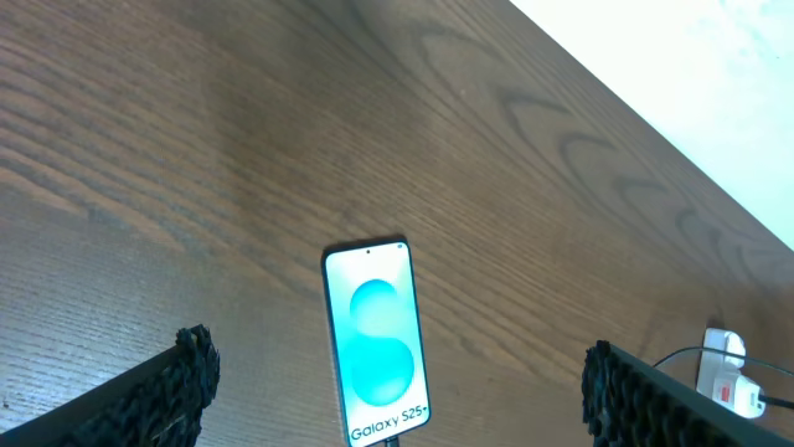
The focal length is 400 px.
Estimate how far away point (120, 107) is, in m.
0.257
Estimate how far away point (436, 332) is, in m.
0.359
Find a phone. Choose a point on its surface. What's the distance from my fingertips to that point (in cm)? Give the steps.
Where the fingertips would meet: pixel (396, 366), depth ≈ 9.5 cm
Phone: pixel (367, 271), depth ≈ 32.2 cm
Ahead = object depth − fingertip depth = 32.2 − 9.5 = 22.7 cm
Right of the fingertips ≈ -2.5 cm
Down from the fingertips ≈ 0.4 cm
Straight-line distance = √(ahead² + right² + down²) = √(22.7² + (-2.5)² + 0.4²) = 22.8 cm
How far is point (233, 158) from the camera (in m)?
0.288
